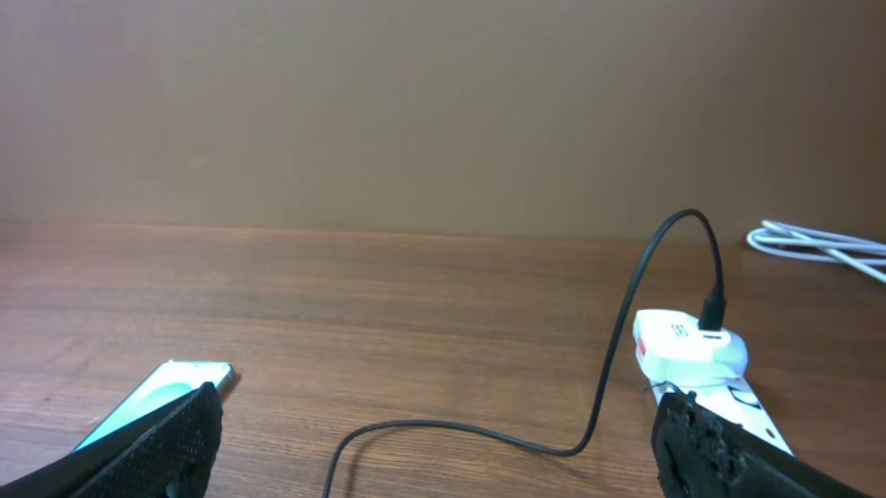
Where does the phone at (176, 378) sit laterally compared with the fingertips? [centimetres] Tell me briefly.
Roughly 22.0 centimeters to the left for the phone at (176, 378).
Distance from the jaw tips to the phone at (176, 378) along the approach axis? [centimetres] Tell me briefly.
Still 22.0 centimeters.
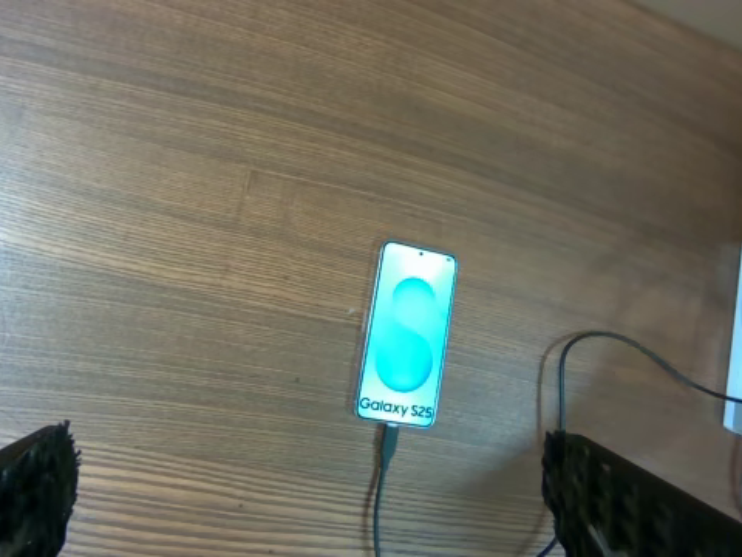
Where does the phone at (408, 316) sit laterally compared with the fingertips? [centimetres] Tell me briefly.
Roughly 7.4 centimeters to the right for the phone at (408, 316).
Distance from the jaw tips to the phone at (408, 316) along the approach axis? [centimetres] Tell me briefly.
Still 29.0 centimeters.
